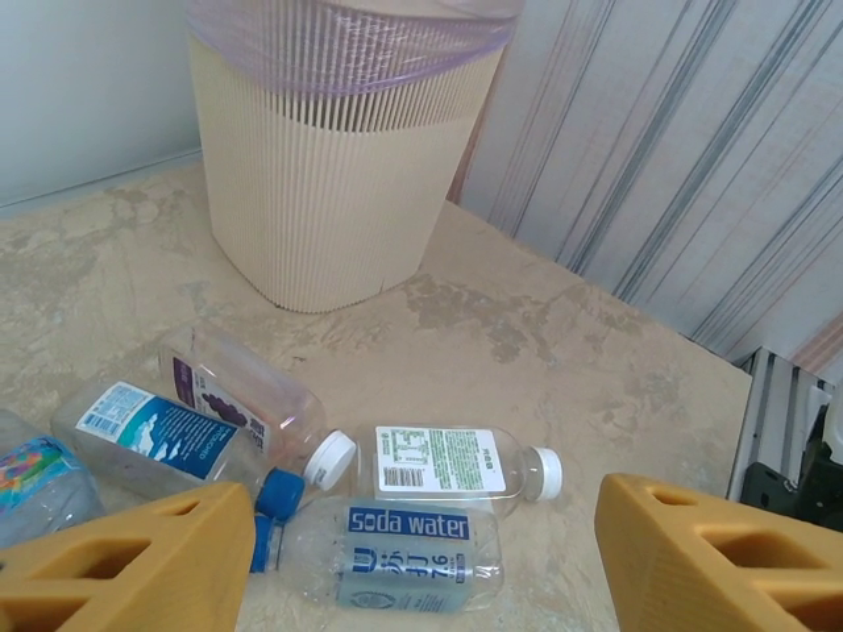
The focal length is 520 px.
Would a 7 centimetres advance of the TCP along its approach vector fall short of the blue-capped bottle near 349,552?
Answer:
Yep.
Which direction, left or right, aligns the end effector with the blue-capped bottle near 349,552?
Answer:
The lateral correction needed for the blue-capped bottle near 349,552 is to the left.
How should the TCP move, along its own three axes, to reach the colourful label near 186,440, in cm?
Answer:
In the end effector's own frame, reaching the colourful label near 186,440 takes a move of 14.7 centimetres left, 14.2 centimetres down and 18.4 centimetres forward.
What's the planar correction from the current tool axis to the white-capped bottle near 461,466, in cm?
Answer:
In the gripper frame, pointing the fingers straight at the white-capped bottle near 461,466 calls for a shift of 3.1 centimetres right and 19.4 centimetres down.
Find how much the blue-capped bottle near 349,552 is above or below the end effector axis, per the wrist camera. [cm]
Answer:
The up/down move of the end effector in its own frame that lines it up with the blue-capped bottle near 349,552 is 18.4 centimetres down.
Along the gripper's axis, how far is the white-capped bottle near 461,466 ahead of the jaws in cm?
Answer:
Only counting the approach direction, the white-capped bottle near 461,466 is forward of the fingertip plane by 21.8 centimetres.
